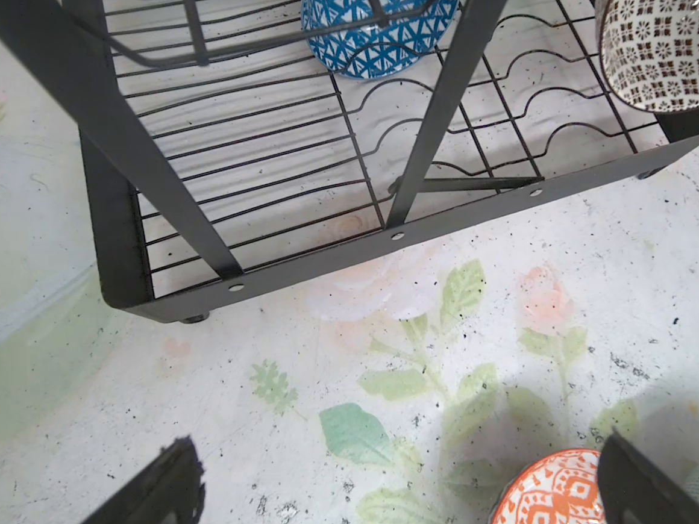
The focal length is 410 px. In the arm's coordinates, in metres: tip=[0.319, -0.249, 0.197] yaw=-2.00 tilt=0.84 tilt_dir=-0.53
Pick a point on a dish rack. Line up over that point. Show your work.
Dish rack: at (269, 171)
Spot straight below the gripper: (365, 423)
Gap right in the image ≈ -0.077 m
Gap up in the image ≈ 0.163 m
Image right, in the arm's axes = (cos(yaw), sin(yaw)) = (cos(-2.00), sin(-2.00)) = (-0.416, -0.909)
Image up, in the arm's axes = (-sin(yaw), cos(yaw)) = (0.909, -0.416)
Move = gap right * image right + gap up * image up = -0.077 * (-0.416, -0.909) + 0.163 * (0.909, -0.416) = (0.180, 0.002) m
Target = tip + move = (0.319, -0.249) + (0.180, 0.002) = (0.499, -0.247) m
Length of the move = sqrt(0.180^2 + 0.002^2) = 0.180 m
Already lined up (within 0.02 m)? 0.180 >= 0.02, so no
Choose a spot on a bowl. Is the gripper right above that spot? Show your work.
Bowl: at (369, 51)
Spot straight below the gripper: (365, 423)
Gap right in the image ≈ -0.005 m
Gap up in the image ≈ 0.261 m
Image right, in the arm's axes = (cos(yaw), sin(yaw)) = (cos(-2.00), sin(-2.00)) = (-0.416, -0.909)
Image up, in the arm's axes = (-sin(yaw), cos(yaw)) = (0.909, -0.416)
Move = gap right * image right + gap up * image up = -0.005 * (-0.416, -0.909) + 0.261 * (0.909, -0.416) = (0.239, -0.104) m
Target = tip + move = (0.319, -0.249) + (0.239, -0.104) = (0.558, -0.353) m
Length of the move = sqrt(0.239^2 + (-0.104)^2) = 0.261 m
Lined up (within 0.02 m)? 0.261 >= 0.02, so no
